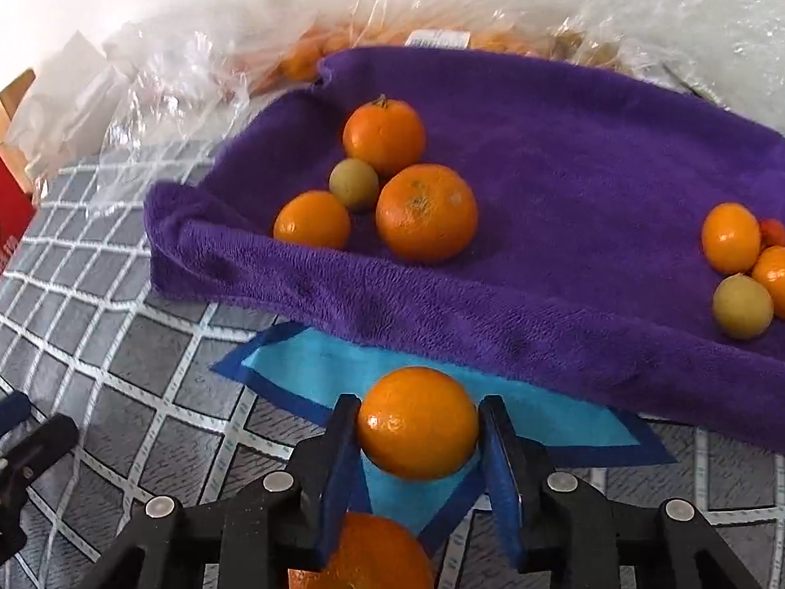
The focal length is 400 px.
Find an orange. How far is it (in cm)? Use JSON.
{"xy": [417, 423], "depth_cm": 9.9}
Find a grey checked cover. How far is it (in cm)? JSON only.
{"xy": [166, 383], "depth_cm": 14.3}
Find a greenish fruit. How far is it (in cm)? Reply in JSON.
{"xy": [353, 183], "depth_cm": 17.5}
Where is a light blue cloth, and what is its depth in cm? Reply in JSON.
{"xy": [308, 369], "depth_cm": 14.4}
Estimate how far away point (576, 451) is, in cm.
11.9
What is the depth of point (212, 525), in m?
0.065
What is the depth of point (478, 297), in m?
0.117
